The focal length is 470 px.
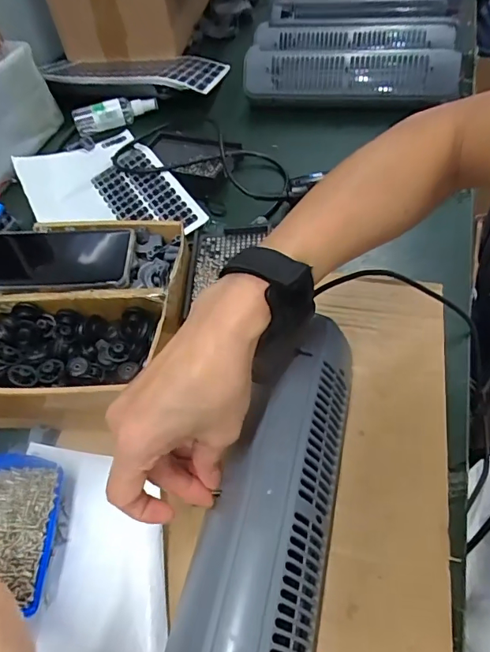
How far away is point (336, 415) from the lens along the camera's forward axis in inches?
14.12

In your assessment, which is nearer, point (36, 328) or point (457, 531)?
point (457, 531)

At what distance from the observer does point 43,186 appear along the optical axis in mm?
653

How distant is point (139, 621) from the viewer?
320 mm

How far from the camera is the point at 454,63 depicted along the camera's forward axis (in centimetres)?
68.4

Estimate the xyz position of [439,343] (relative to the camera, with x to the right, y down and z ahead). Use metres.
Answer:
(0.184, 0.016, 0.445)

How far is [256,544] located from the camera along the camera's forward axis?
0.903 feet

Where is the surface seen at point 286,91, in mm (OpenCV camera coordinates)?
(67, -375, 748)

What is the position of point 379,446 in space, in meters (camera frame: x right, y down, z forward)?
(0.111, 0.099, 0.387)

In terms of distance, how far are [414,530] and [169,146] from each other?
58.4 centimetres

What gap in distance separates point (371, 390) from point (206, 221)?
0.29m

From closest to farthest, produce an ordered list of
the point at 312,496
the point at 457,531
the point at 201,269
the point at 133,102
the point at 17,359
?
the point at 312,496 < the point at 457,531 < the point at 17,359 < the point at 201,269 < the point at 133,102

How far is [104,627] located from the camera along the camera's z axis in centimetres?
32.4

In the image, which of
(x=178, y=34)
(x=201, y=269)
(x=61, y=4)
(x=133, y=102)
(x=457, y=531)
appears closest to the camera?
(x=457, y=531)

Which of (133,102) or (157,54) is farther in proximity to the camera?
(157,54)

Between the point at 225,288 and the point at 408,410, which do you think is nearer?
the point at 225,288

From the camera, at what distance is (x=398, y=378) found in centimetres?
43.1

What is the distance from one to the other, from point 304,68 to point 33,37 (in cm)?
53.2

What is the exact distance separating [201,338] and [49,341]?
0.792 ft

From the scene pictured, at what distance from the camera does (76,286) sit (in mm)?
442

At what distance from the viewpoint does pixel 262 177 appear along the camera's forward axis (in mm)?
633

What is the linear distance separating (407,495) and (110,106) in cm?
68.8

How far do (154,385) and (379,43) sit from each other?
2.505 feet
